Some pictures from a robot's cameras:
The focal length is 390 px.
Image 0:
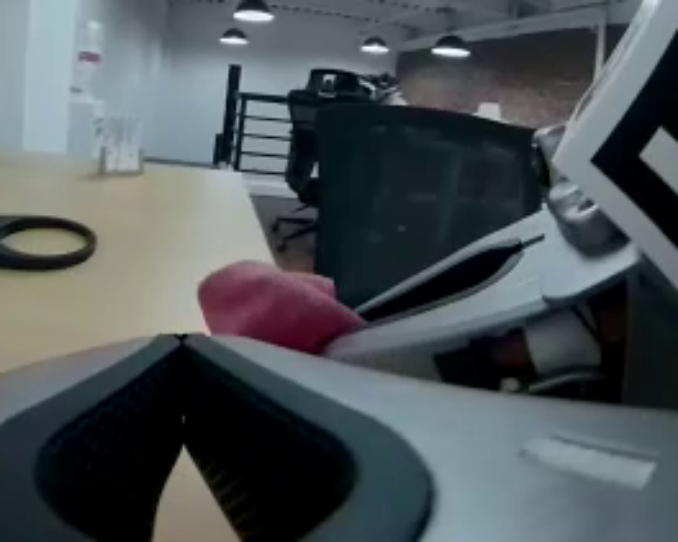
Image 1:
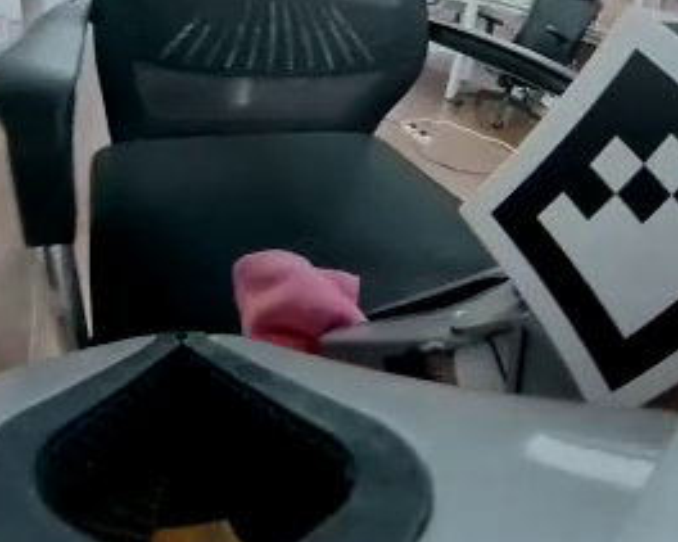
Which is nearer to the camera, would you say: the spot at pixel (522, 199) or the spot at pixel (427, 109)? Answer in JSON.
{"result": "spot at pixel (522, 199)"}
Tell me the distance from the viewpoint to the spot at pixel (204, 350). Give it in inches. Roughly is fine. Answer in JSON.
{"result_in": 4}
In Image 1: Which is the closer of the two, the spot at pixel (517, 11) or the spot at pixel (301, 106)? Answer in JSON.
{"result": "spot at pixel (301, 106)"}
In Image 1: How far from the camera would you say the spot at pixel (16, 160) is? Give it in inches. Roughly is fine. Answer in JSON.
{"result_in": 4}
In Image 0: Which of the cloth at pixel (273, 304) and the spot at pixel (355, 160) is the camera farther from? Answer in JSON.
{"result": "spot at pixel (355, 160)"}
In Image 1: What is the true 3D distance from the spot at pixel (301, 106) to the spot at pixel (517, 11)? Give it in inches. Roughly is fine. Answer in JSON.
{"result_in": 113}
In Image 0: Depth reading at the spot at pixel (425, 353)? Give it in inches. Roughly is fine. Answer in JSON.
{"result_in": 6}
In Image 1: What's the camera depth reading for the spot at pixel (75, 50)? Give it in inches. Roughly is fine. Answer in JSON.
{"result_in": 6}
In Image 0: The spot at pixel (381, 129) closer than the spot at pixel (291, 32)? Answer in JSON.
{"result": true}
